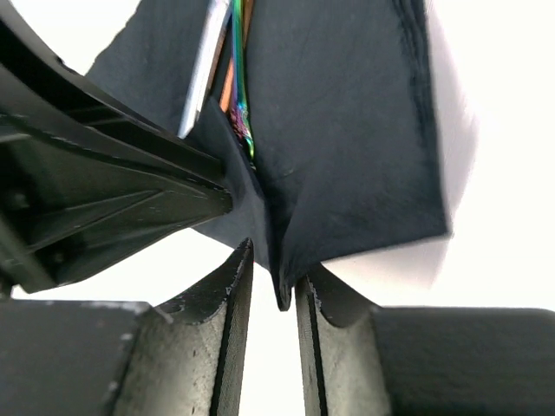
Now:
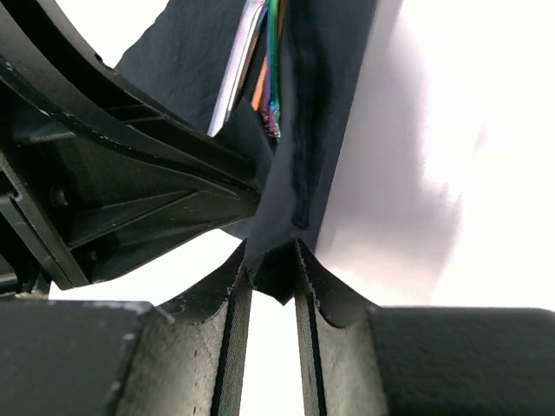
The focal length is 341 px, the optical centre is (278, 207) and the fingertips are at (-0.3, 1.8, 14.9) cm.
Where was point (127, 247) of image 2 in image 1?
[93, 249]
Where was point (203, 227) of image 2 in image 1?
[172, 227]
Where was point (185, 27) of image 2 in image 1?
[154, 30]
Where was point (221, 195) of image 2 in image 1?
[188, 195]
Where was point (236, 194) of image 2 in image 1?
[204, 193]
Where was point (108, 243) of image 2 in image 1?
[74, 245]
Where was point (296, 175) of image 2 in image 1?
[266, 174]
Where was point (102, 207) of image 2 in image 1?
[64, 209]
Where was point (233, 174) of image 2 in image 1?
[201, 174]
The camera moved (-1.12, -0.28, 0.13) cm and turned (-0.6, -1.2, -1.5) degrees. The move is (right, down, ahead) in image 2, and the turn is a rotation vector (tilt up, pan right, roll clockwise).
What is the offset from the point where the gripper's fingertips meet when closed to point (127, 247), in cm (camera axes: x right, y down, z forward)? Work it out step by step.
In image 1: (93, 249)
Lens distortion: small
Without the rotation = (93, 249) rotated by (0.6, 1.2, 1.5) degrees = (101, 240)
Parallax in x = 101 − 127 = -26 px
Pixels from centre = 101 − 278 = -177 px
Depth = (focal length × move right − pixels from centre × move ahead) / parallax = (341 × (-1.12) − (-177) × 0.13) / (-26) = (-381.92 − (-23.01)) / (-26) = -358.91 / (-26) = 13.8 cm
Right of the camera = (x − centre x) × depth / focal length = (127 − 278) × 13.8 / 341 = -6.1 cm
Down from the camera = (y − centre y) × depth / focal length = (247 − 207) × 13.8 / 341 = 1.6 cm
Offset = (right, down, depth) − fingertips = (-6.1, 1.6, 13.8) − (-0.3, 1.8, 14.9) = (-5.8, -0.2, -1.1) cm
If I closed now, would that point be between the fingertips? no
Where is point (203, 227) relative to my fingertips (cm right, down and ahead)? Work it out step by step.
In image 1: (172, 227)
Lens distortion: small
Without the rotation = (172, 227) rotated by (0.6, 1.2, 1.5) degrees = (179, 221)
Parallax in x = 179 − 203 = -24 px
Pixels from centre = 179 − 278 = -99 px
Depth = (focal length × move right − pixels from centre × move ahead) / parallax = (341 × (-1.12) − (-99) × 0.13) / (-24) = (-381.92 − (-12.87)) / (-24) = -369.05 / (-24) = 15.4 cm
Right of the camera = (x − centre x) × depth / focal length = (203 − 278) × 15.4 / 341 = -3.4 cm
Down from the camera = (y − centre y) × depth / focal length = (227 − 207) × 15.4 / 341 = 0.9 cm
Offset = (right, down, depth) − fingertips = (-3.4, 0.9, 15.4) − (-0.3, 1.8, 14.9) = (-3.1, -0.9, 0.5) cm
If I closed now, would that point be between the fingertips? maybe
